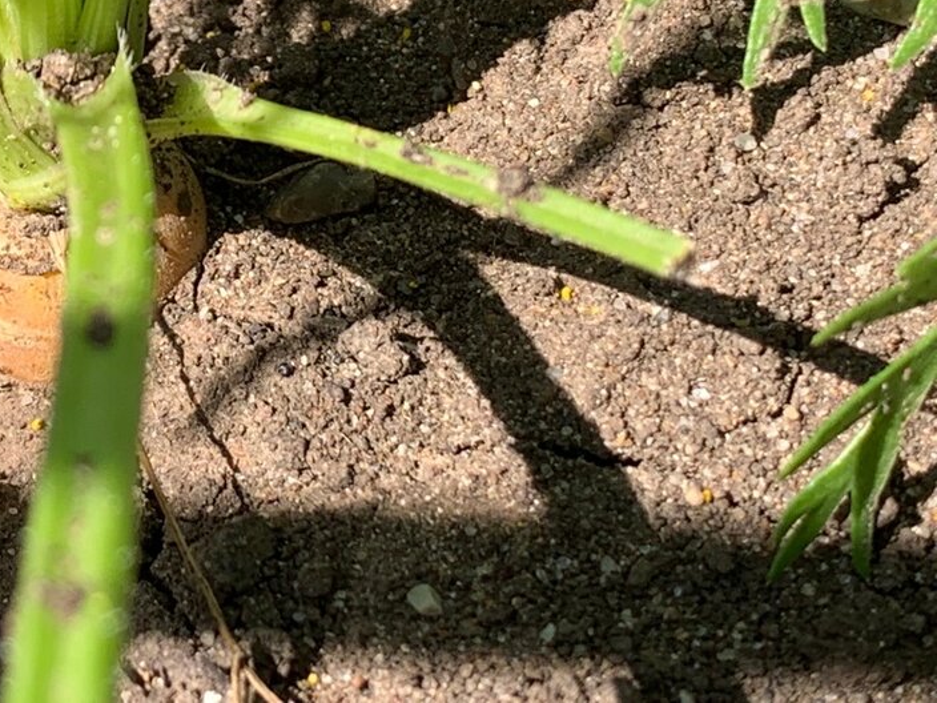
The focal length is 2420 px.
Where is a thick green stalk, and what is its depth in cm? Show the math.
Location: (413, 167)
Opposite edges: (173, 95), (687, 253)
Span in pixels = sqrt((687 - 173)**2 + (253 - 95)**2) = 538 px
Physical span ~ 5.9 cm
Depth = focal length * physical span / span in pixels = 2420 * 5.9 / 538 = 26.5 cm
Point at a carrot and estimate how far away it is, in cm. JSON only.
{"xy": [17, 262], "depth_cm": 31.8}
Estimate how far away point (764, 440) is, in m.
0.31
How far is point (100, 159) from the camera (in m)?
0.28
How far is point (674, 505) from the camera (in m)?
0.31
